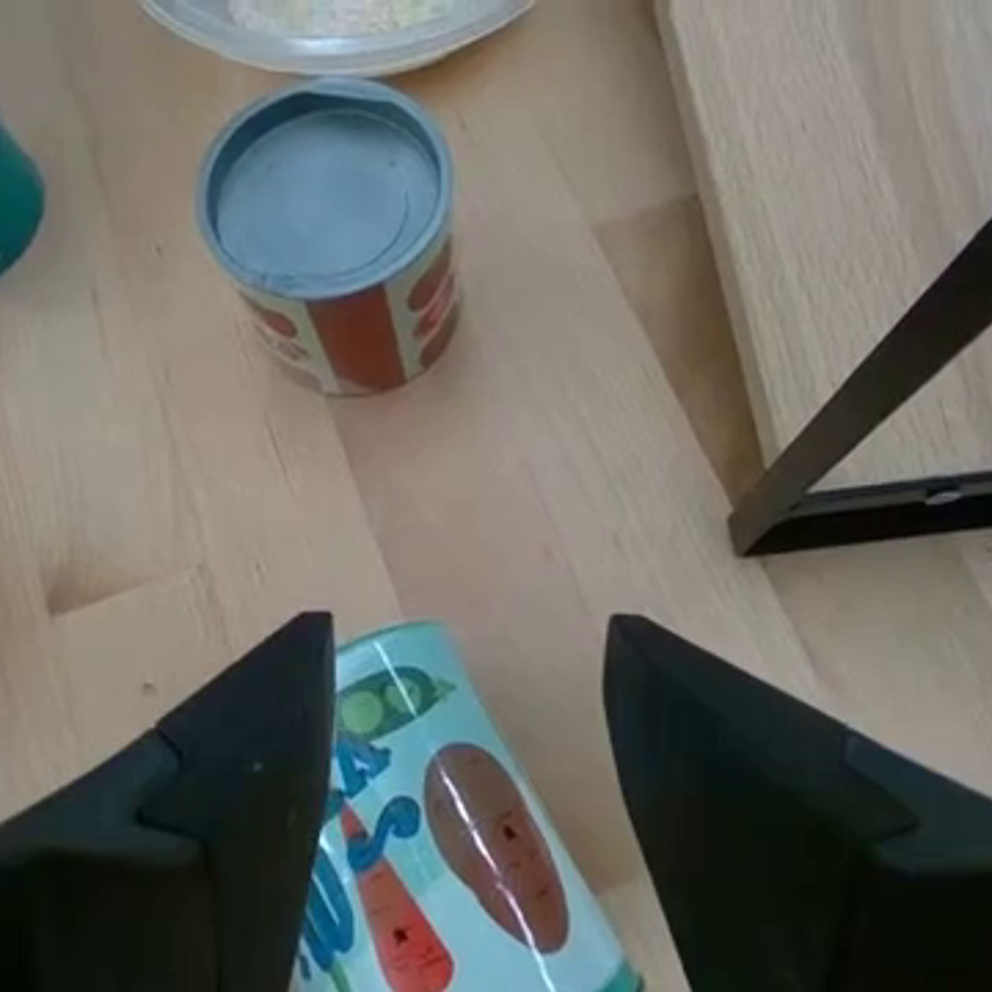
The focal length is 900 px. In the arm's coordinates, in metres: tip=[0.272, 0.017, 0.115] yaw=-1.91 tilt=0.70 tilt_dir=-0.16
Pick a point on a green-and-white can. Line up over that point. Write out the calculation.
Green-and-white can: pixel (439, 855)
Going straight down, the gripper lands at: (510, 731)
Gap right in the image ≈ -0.013 m
Gap up in the image ≈ -0.027 m
Image right, in the arm's axes = (cos(yaw), sin(yaw)) = (cos(-1.91), sin(-1.91)) = (-0.333, -0.943)
Image up, in the arm's axes = (-sin(yaw), cos(yaw)) = (0.943, -0.333)
Move = gap right · image right + gap up · image up = -0.013 · (-0.333, -0.943) + (-0.027) · (0.943, -0.333) = (-0.021, 0.021) m
New position = tip + move = (0.272, 0.017) + (-0.021, 0.021) = (0.251, 0.038) m
Distance to move = √((-0.021)² + 0.021²) = 0.030 m
Lined up already (within 0.02 m)? 0.030 ≥ 0.02, so no
